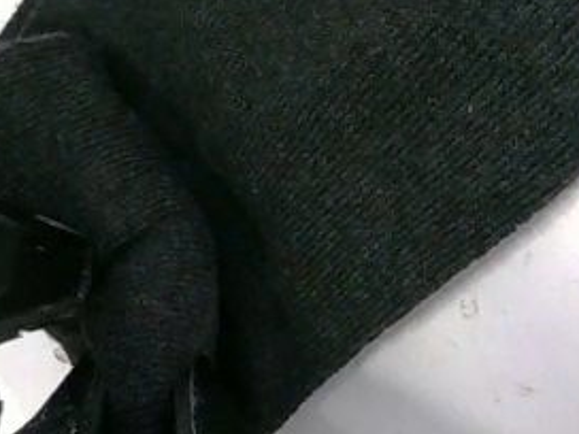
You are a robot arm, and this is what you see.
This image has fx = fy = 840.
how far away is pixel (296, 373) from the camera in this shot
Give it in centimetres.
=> 13.9
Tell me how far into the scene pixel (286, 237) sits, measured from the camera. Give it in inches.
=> 5.1
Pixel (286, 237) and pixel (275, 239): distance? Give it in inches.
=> 0.1
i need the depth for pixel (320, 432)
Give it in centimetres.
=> 15.5
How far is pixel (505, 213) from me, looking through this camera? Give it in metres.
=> 0.114
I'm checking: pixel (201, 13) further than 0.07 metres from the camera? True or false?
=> true
